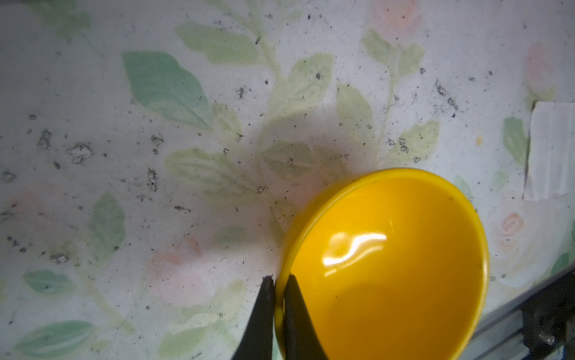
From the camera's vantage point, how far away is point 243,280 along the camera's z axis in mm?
138

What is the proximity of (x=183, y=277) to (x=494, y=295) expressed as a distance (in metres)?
0.293

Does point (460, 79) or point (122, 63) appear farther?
point (460, 79)

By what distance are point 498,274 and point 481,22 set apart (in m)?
0.218

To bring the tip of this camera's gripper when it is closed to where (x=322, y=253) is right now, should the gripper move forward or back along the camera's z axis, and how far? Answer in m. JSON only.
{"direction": "forward", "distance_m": 0.040}

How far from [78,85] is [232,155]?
0.084 metres

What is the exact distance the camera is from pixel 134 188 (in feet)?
0.380

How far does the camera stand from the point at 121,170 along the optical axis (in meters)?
0.113

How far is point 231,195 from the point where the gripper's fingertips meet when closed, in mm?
61

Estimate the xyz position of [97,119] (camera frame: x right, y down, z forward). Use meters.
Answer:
(-0.098, -0.027, 0.108)

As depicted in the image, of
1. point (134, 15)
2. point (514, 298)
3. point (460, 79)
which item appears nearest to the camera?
point (134, 15)

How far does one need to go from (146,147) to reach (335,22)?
13.8 centimetres

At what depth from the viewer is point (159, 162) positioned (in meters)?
0.117

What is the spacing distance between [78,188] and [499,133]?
316mm

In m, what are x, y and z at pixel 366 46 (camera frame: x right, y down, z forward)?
(0.059, -0.083, 0.140)

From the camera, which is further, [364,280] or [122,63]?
[364,280]

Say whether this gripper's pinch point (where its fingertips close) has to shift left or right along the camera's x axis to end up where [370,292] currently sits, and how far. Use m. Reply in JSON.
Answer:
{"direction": "right", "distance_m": 0.060}

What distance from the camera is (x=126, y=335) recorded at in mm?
124

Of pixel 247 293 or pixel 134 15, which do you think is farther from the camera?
pixel 247 293

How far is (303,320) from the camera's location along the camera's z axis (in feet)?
0.221

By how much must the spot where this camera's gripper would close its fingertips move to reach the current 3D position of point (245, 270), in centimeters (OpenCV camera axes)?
(-2.4, 1.1, 4.4)

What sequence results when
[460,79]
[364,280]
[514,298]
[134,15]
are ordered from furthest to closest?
[514,298] → [460,79] → [364,280] → [134,15]

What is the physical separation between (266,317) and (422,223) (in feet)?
0.340

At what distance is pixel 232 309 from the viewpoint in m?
0.139

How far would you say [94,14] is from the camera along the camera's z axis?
0.102m

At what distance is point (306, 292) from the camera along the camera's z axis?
5.01 inches

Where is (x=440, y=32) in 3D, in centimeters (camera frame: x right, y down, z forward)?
(12.1, -10.0, 15.3)
